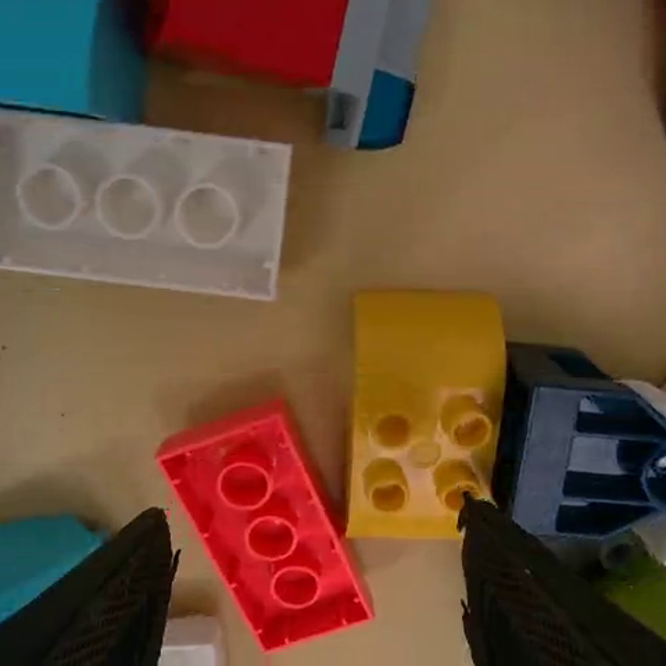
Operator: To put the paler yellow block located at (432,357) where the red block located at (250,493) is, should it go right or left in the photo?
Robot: Left.
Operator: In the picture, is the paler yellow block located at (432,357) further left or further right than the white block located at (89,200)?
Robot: Right.
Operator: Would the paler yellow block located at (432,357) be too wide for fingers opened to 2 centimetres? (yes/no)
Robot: Yes.
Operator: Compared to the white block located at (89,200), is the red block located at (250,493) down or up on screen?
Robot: Down.
